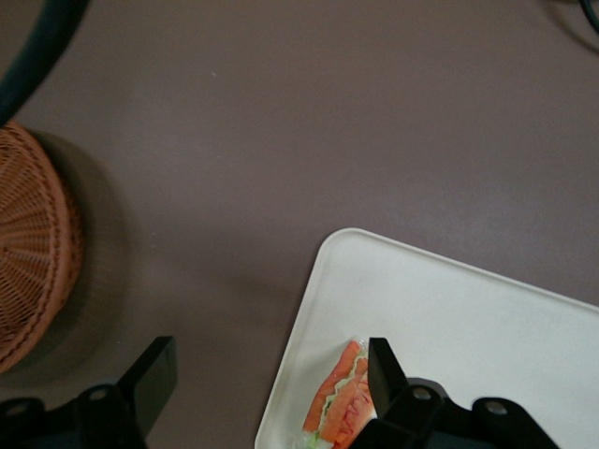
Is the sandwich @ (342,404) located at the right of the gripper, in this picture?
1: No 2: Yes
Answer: 2
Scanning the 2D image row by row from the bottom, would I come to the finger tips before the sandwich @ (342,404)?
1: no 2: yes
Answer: 1
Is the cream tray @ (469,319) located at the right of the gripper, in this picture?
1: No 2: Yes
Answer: 2
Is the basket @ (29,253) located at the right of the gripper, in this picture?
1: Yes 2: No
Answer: 2
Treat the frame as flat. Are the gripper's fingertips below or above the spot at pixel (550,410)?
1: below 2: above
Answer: 2
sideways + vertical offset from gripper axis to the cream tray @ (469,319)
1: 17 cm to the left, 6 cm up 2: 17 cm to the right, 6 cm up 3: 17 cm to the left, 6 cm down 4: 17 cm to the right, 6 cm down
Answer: 4
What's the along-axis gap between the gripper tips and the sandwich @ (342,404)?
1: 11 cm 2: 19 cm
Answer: 1
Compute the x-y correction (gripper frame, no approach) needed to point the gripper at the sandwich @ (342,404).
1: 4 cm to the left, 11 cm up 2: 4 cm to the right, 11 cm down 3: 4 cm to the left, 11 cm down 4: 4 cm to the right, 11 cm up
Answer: 2
